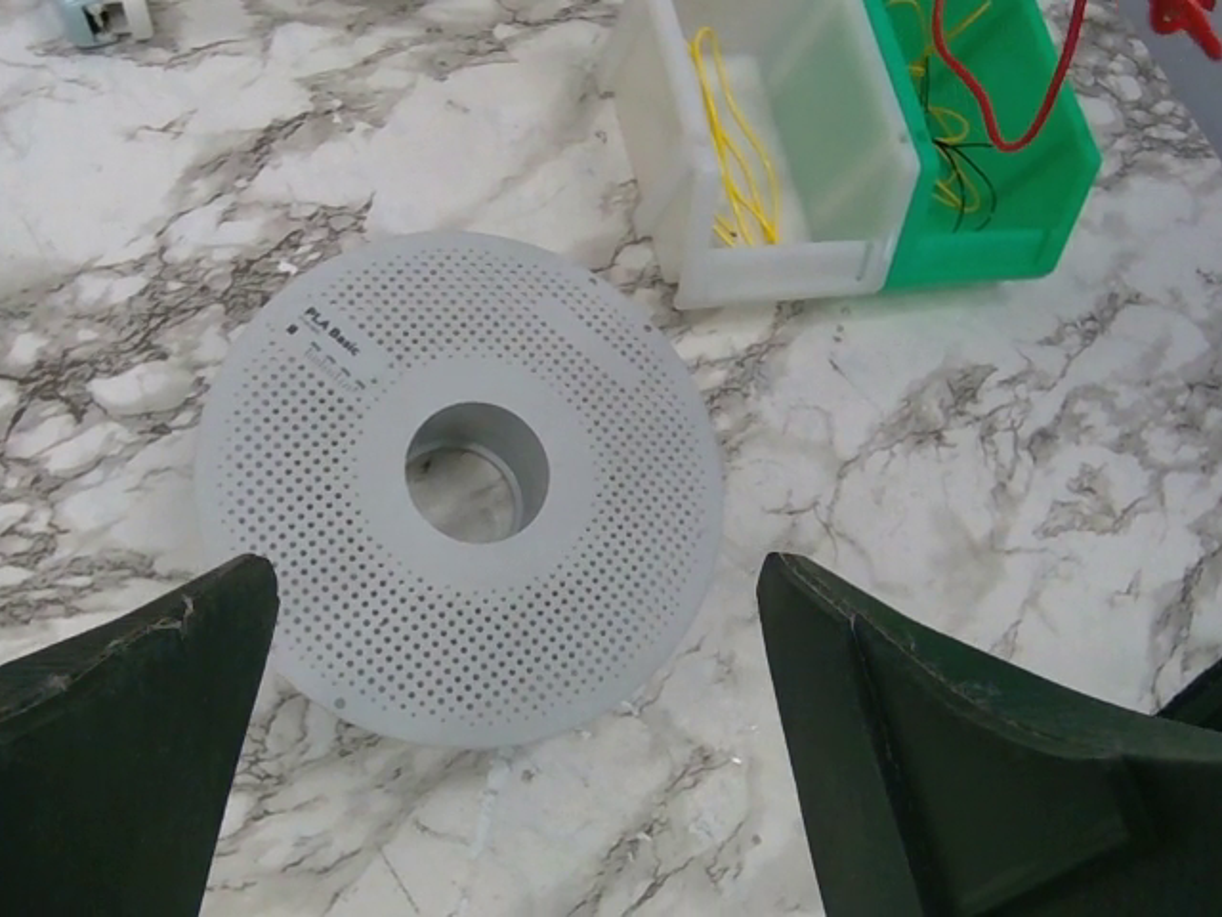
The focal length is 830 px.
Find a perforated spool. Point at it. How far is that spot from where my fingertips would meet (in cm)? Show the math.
Where the fingertips would meet: pixel (520, 573), depth ≈ 14.9 cm
Perforated spool: pixel (443, 335), depth ≈ 32.0 cm
Ahead = object depth − fingertip depth = 32.0 − 14.9 = 17.1 cm
Right of the fingertips ≈ -3.8 cm
Down from the fingertips ≈ -7.0 cm
Distance = √(ahead² + right² + down²) = √(17.1² + (-3.8)² + (-7.0)²) = 18.9 cm
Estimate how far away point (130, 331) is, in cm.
35.3
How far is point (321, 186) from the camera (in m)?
0.396
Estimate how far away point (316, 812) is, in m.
0.324
